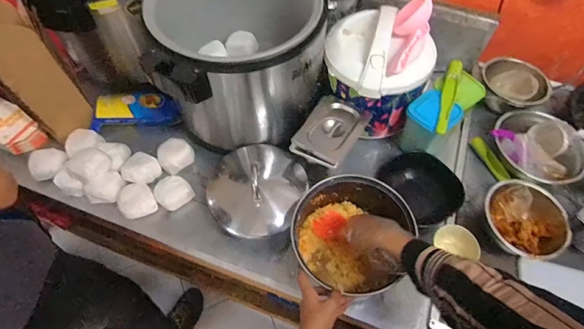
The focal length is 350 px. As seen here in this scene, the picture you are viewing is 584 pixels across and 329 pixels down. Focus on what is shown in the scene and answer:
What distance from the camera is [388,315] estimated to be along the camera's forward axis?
0.703m

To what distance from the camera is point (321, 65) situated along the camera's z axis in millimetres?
792

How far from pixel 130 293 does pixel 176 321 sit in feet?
0.690

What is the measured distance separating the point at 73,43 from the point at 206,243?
2.040ft

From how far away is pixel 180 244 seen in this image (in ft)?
2.536

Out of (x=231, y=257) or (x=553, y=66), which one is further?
(x=553, y=66)

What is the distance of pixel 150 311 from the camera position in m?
1.333

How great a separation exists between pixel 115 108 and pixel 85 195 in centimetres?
23.8

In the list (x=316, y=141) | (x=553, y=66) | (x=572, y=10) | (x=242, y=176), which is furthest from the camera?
(x=553, y=66)

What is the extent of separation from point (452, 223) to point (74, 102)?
939 mm

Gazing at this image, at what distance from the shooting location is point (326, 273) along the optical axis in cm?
73.9

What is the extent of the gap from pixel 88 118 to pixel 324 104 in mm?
591

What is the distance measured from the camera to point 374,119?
32.82 inches

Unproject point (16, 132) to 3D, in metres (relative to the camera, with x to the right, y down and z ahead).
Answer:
(-0.691, -0.080, 0.877)

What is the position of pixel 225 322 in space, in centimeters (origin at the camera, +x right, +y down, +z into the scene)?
(-27.4, 64.6, 141.6)

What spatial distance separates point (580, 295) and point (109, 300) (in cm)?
142.4

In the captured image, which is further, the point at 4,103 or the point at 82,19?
the point at 4,103

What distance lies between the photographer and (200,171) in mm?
877

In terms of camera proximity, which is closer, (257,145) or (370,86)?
(370,86)

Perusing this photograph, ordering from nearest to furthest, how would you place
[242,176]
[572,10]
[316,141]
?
[316,141] → [242,176] → [572,10]

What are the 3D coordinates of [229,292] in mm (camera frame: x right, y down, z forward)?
(-240, 496, 1341)

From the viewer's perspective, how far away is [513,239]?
29.51 inches

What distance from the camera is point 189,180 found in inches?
34.16
